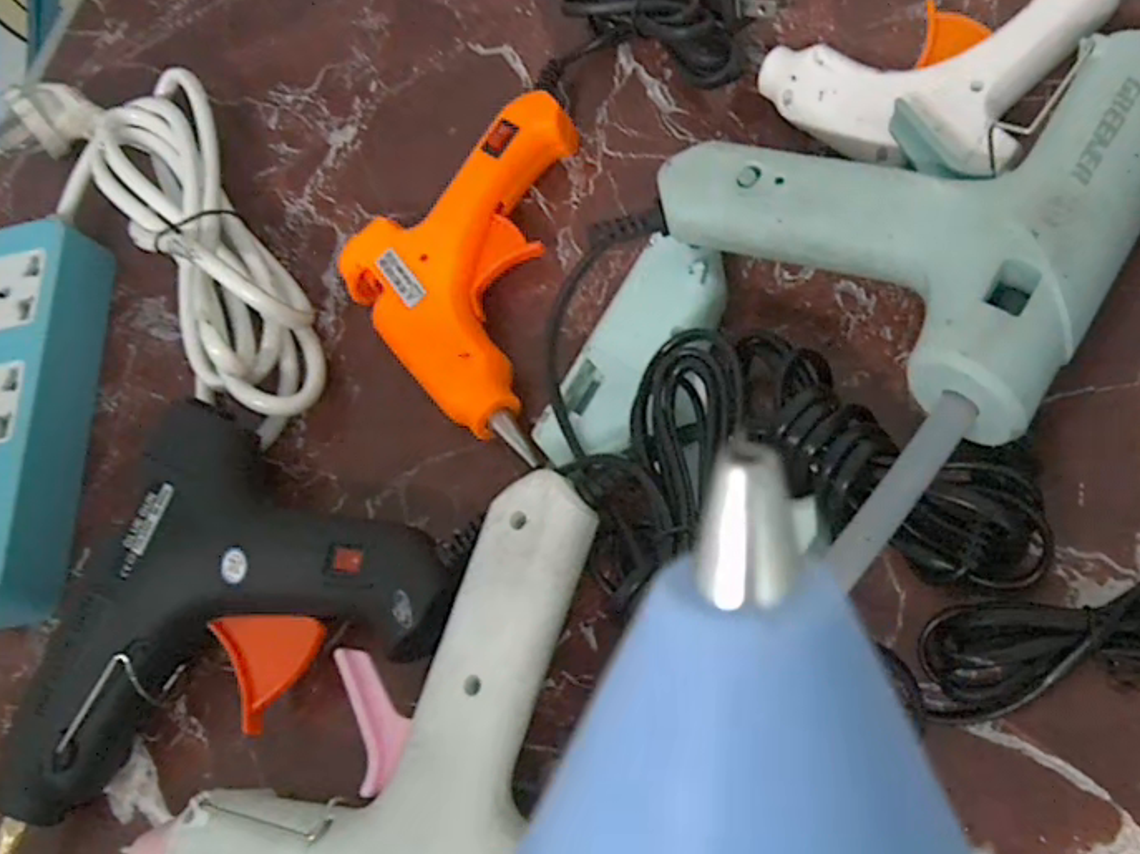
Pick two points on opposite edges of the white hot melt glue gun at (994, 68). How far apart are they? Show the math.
Physical size: about 11.1 cm
Edge pixels: (816, 138), (1102, 27)
Size in the image = sqrt((1102 - 816)^2 + (138 - 27)^2) = 307 px
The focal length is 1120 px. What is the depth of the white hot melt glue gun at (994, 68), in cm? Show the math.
Depth = focal length * physical size / size in the image = 1120 * 11.1 / 307 = 40.5 cm
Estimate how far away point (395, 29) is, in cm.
51.6
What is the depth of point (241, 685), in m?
0.40
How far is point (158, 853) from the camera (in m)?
0.36
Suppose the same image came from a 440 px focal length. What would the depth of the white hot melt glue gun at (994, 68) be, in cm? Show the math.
Depth = focal length * physical size / size in the image = 440 * 11.1 / 307 = 15.9 cm
